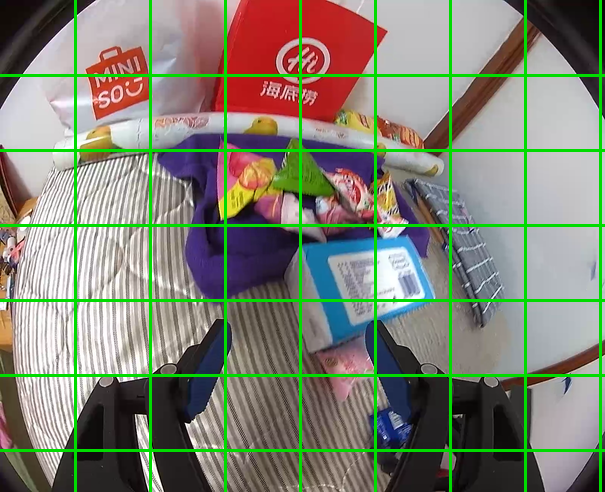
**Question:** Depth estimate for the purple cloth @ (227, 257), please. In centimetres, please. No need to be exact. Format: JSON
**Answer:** {"result_cm": 19}

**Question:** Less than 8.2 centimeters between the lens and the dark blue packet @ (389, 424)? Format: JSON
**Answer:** {"result": false}

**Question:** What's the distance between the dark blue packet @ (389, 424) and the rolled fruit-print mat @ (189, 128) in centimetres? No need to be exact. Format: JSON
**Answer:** {"result_cm": 44}

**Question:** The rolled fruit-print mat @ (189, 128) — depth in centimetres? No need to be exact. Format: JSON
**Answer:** {"result_cm": 25}

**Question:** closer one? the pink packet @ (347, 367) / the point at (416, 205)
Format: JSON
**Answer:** {"result": "pink packet @ (347, 367)"}

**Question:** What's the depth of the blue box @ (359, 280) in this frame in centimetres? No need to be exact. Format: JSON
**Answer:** {"result_cm": 21}

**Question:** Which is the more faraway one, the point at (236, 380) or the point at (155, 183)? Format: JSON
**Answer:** {"result": "point at (155, 183)"}

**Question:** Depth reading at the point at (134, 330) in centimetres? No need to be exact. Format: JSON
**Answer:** {"result_cm": 17}

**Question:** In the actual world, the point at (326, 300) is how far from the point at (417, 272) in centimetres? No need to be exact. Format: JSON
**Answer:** {"result_cm": 13}

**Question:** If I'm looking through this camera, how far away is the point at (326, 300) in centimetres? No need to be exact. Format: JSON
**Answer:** {"result_cm": 19}

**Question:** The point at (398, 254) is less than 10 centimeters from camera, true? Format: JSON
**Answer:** {"result": false}

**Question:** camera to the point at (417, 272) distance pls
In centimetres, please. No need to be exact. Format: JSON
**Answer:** {"result_cm": 25}

